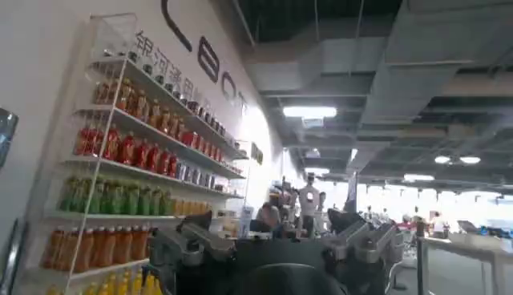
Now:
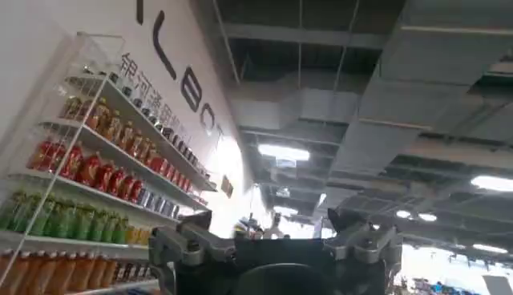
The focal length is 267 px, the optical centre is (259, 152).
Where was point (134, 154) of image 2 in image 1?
[165, 130]
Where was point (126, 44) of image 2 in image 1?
[138, 21]
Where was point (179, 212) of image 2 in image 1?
[215, 183]
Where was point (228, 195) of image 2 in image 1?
[259, 162]
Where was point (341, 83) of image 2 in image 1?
[364, 28]
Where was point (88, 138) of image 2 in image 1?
[121, 120]
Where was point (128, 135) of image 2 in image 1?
[156, 112]
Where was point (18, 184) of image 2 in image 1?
[70, 170]
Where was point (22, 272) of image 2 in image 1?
[90, 246]
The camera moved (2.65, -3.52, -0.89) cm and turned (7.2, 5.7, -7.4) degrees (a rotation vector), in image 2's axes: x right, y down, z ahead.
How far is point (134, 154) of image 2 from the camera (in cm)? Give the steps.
In image 1: (165, 130)
Lens distortion: small
With the camera's turn undone = (165, 130) rotated by (-7.2, -5.7, 7.4) degrees = (136, 149)
Parallax in y = 149 - 154 = -5 px, too small to triangulate
Depth ≈ 205.3 cm
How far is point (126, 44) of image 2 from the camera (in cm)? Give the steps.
In image 1: (138, 21)
Lens distortion: small
With the camera's turn undone = (138, 21) rotated by (-7.2, -5.7, 7.4) degrees = (128, 40)
Parallax in y = 40 - 44 = -4 px, too small to triangulate
Depth ≈ 225.8 cm
